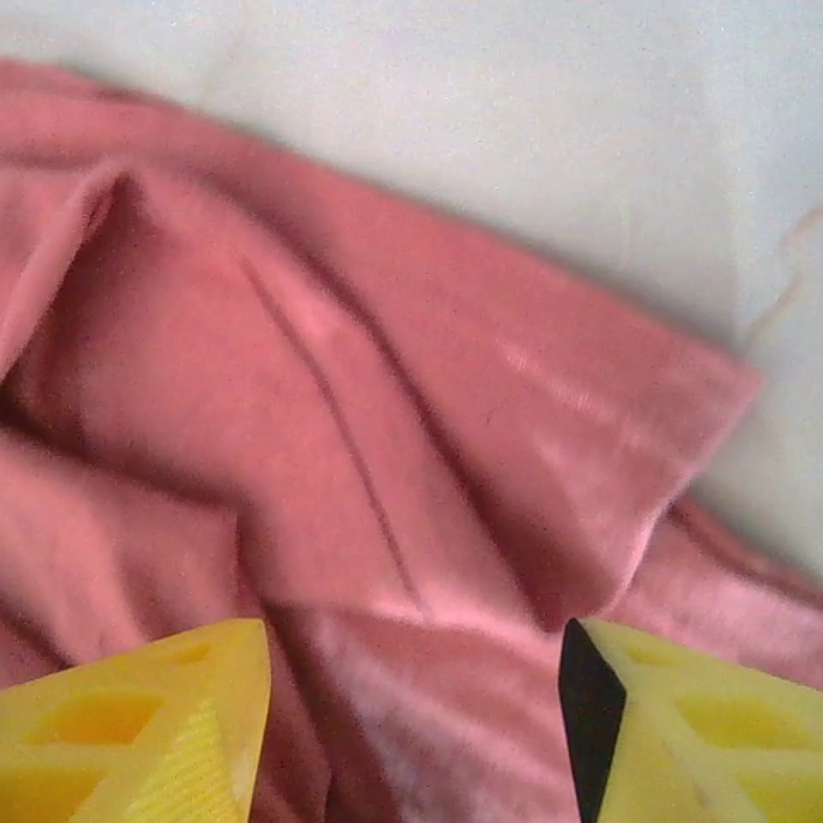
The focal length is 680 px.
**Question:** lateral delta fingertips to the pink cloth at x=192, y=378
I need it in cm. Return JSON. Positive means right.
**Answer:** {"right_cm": -5.2}

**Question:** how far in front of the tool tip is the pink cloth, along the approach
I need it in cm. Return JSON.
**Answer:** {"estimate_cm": 7.5}

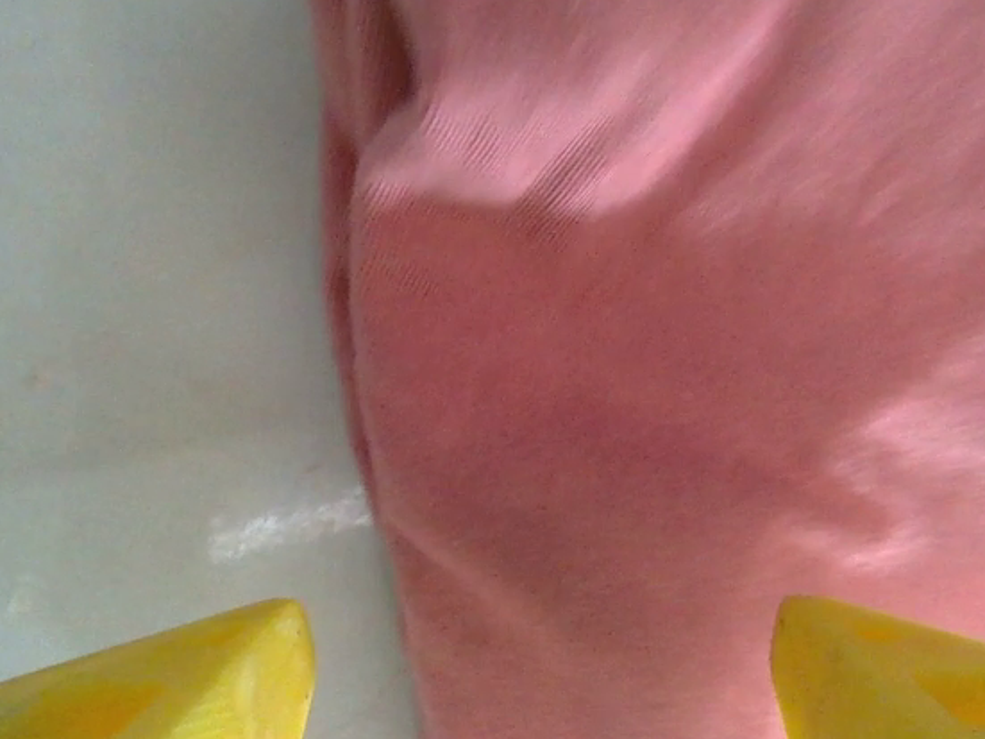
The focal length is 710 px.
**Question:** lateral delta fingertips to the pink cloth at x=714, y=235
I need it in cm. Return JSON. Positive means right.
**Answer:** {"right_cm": 2.5}

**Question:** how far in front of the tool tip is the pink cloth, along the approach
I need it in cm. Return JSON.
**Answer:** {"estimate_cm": 3.2}

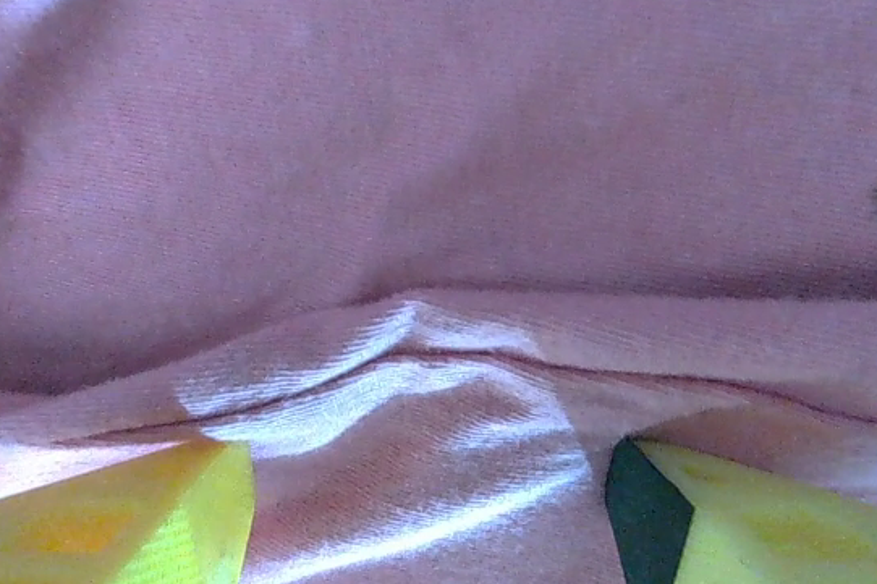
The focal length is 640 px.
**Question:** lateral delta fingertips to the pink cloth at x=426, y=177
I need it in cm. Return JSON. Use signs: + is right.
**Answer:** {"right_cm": -0.2}

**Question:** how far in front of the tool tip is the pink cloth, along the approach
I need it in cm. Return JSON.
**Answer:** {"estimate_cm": 0.7}

